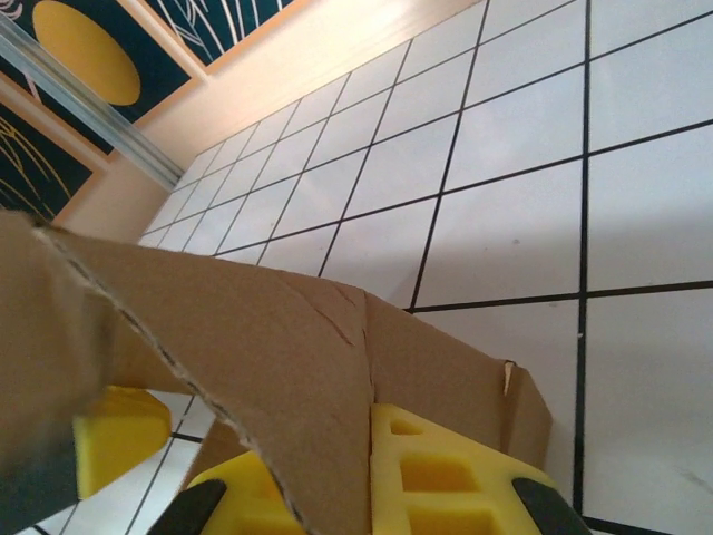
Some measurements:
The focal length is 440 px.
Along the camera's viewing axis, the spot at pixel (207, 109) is 74.5cm out.
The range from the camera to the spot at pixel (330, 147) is 49.7cm.
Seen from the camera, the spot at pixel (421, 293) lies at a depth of 28.0cm.
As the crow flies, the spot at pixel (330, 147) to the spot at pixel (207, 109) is 36.0cm.
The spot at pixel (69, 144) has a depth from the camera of 77.8cm.
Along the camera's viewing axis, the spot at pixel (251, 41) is 61.2cm out.
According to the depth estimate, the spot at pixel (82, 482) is 17.6cm from the camera.
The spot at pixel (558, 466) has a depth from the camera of 17.7cm.
